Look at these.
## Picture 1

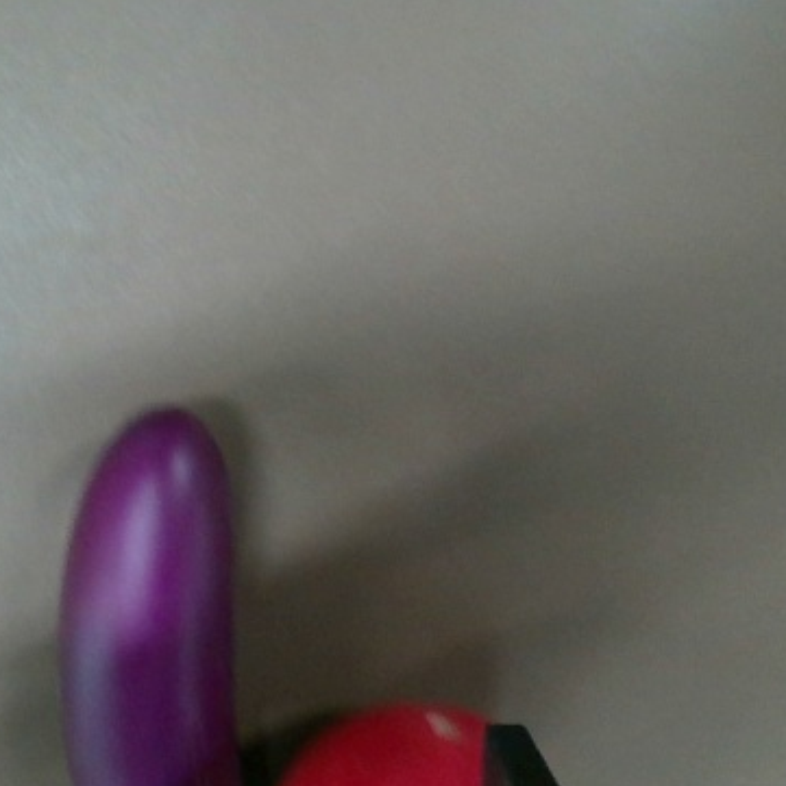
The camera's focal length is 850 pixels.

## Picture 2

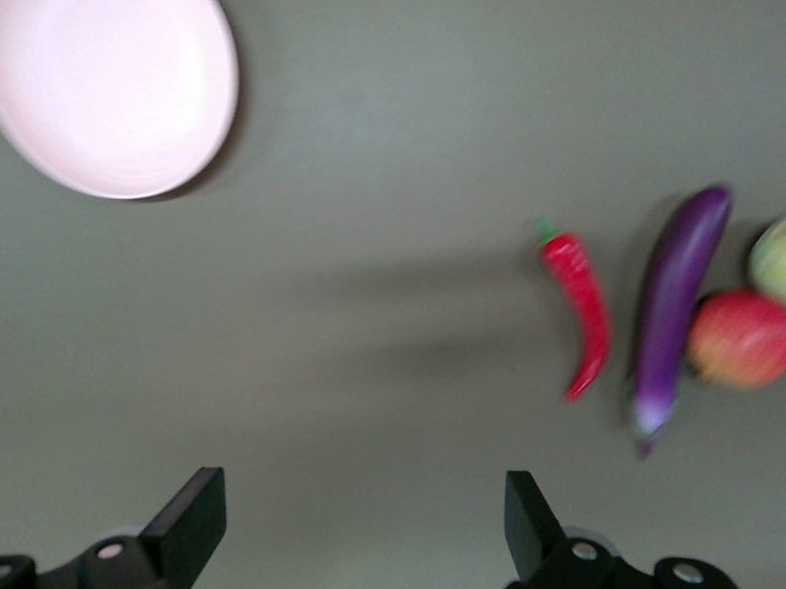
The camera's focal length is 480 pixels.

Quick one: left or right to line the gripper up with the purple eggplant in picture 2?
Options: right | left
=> right
